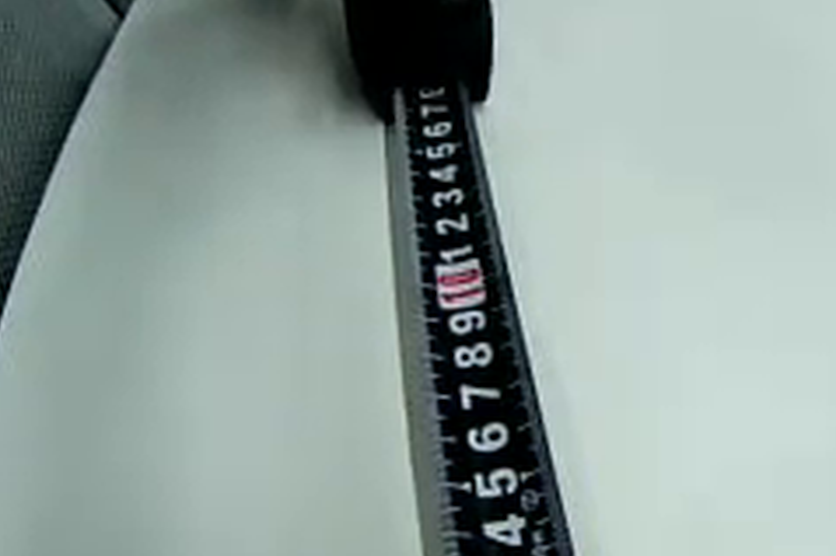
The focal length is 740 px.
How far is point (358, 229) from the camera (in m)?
0.20
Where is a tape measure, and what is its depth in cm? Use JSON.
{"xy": [498, 533], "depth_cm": 13.6}
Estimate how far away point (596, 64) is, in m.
0.24
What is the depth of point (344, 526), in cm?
14.5
